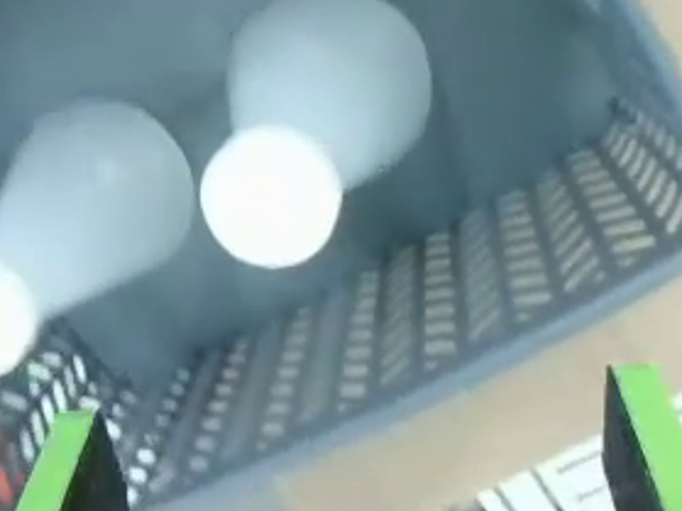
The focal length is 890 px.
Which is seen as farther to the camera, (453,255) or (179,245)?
(179,245)

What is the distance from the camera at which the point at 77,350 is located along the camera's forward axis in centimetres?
42.7

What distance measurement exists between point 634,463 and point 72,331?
359 millimetres

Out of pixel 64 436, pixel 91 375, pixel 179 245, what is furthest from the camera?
pixel 91 375

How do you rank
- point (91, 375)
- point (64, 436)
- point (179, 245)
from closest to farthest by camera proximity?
point (64, 436) → point (179, 245) → point (91, 375)

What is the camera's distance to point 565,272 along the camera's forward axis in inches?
11.24

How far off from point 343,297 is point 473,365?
0.392 feet

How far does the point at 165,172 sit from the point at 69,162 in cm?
4.6

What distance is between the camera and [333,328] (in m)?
0.365

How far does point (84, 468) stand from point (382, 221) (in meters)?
0.269

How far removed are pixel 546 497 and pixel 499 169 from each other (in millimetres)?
326

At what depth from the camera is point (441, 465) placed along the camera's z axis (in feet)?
1.475

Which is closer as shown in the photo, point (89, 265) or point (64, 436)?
point (64, 436)

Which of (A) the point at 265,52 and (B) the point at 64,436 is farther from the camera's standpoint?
(A) the point at 265,52

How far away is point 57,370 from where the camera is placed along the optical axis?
1.342 ft

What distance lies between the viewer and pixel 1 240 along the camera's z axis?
0.957 feet

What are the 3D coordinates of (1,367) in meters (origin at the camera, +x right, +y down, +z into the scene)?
(-0.111, 0.039, 0.278)

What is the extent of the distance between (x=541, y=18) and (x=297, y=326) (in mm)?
169

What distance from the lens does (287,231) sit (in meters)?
0.246

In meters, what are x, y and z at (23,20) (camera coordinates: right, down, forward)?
(-0.141, -0.103, 0.368)

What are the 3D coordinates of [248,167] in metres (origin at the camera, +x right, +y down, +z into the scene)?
(-0.025, -0.024, 0.241)

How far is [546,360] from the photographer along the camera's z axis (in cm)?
41.9

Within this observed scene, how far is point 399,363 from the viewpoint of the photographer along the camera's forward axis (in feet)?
1.004
